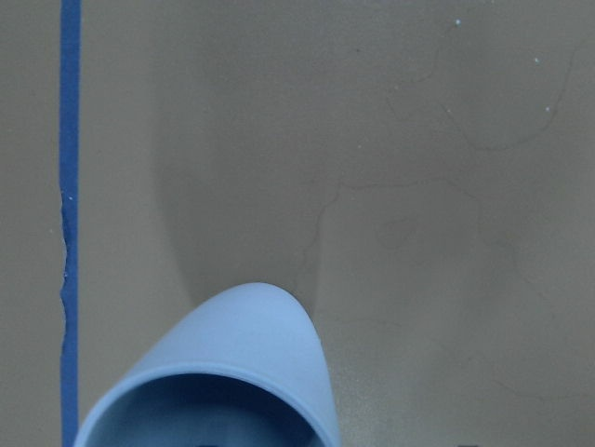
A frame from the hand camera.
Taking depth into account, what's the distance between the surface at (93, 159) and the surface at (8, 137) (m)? 0.043 m
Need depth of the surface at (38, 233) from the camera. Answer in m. 0.218 m
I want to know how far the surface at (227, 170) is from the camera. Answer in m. 0.209 m
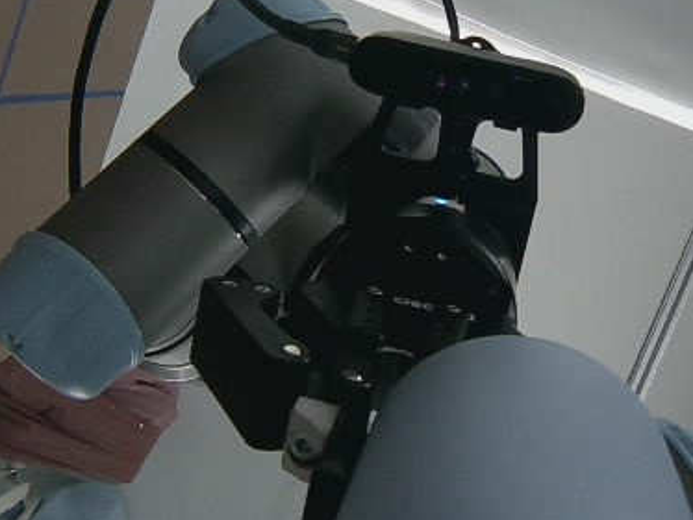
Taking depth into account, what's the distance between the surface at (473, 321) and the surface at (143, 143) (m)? 0.226 m
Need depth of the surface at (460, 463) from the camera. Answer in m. 0.140 m
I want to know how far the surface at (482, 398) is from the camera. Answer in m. 0.162 m
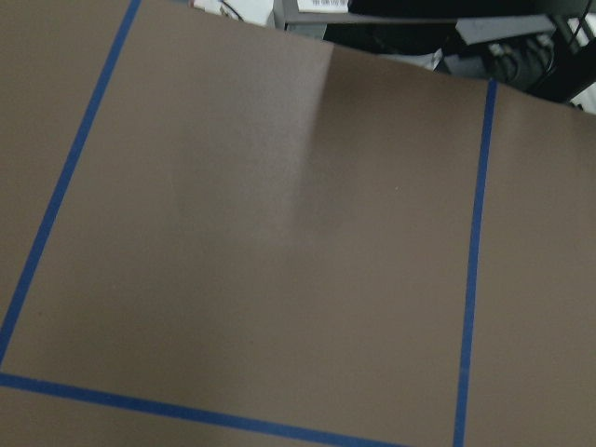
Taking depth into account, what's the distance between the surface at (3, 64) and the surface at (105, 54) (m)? 0.096 m
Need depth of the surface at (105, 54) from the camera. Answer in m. 0.439 m
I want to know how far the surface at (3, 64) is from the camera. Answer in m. 0.419 m
